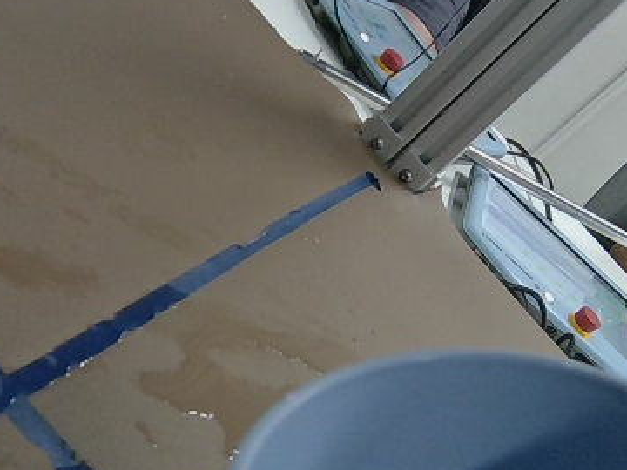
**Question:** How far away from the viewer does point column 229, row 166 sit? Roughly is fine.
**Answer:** Roughly 459 millimetres from the viewpoint.

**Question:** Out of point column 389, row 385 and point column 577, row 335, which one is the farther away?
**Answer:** That's point column 577, row 335.

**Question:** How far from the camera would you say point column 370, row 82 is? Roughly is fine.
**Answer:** 981 millimetres from the camera.

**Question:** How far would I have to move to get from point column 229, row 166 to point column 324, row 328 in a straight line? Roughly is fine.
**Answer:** I get 109 millimetres.

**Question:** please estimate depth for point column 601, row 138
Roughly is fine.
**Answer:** Its depth is about 2369 millimetres.

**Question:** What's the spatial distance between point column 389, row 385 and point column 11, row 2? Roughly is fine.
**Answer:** Roughly 360 millimetres in a straight line.

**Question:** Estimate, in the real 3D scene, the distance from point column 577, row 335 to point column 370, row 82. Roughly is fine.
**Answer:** My estimate is 388 millimetres.

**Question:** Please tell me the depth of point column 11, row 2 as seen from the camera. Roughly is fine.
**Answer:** Estimated at 424 millimetres.

